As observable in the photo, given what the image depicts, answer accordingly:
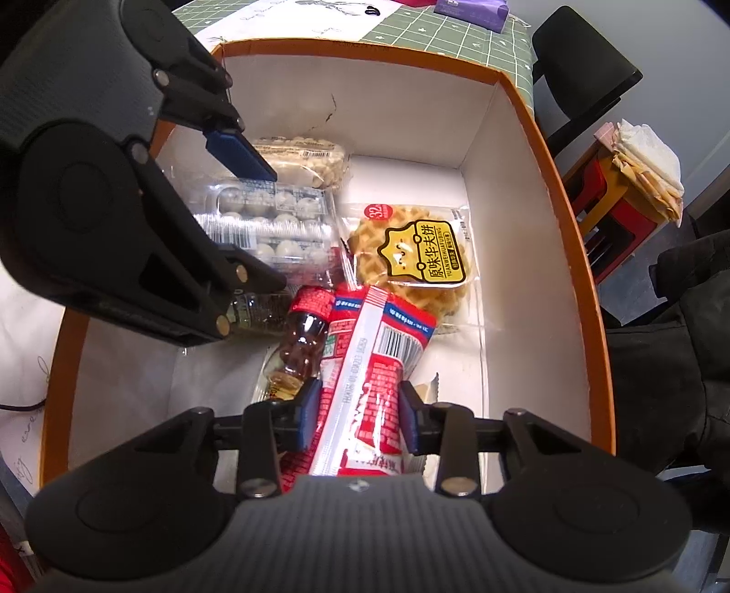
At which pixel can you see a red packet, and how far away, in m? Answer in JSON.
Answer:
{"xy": [365, 374], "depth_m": 0.137}

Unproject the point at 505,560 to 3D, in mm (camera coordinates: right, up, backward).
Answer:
(21, -37, -36)

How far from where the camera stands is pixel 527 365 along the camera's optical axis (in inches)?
6.43

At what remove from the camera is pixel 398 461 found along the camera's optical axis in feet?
0.397

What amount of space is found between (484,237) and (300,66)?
7.32 inches

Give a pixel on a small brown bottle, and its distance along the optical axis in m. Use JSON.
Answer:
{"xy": [301, 347], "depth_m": 0.163}

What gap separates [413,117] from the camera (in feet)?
0.787

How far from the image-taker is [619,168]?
1.997ft

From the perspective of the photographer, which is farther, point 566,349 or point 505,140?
point 505,140

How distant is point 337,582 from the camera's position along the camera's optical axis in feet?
0.115

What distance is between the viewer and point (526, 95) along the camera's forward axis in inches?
15.08

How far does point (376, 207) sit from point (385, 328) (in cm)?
11.0

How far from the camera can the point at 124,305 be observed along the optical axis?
7.3 cm

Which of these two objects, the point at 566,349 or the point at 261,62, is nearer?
the point at 566,349

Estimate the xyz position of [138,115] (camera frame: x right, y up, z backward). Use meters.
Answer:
(-0.073, 0.063, -0.081)

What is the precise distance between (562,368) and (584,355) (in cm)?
1.6

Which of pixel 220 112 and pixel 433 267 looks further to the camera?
pixel 433 267

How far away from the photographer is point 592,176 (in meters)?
0.730

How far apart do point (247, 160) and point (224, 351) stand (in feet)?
0.393
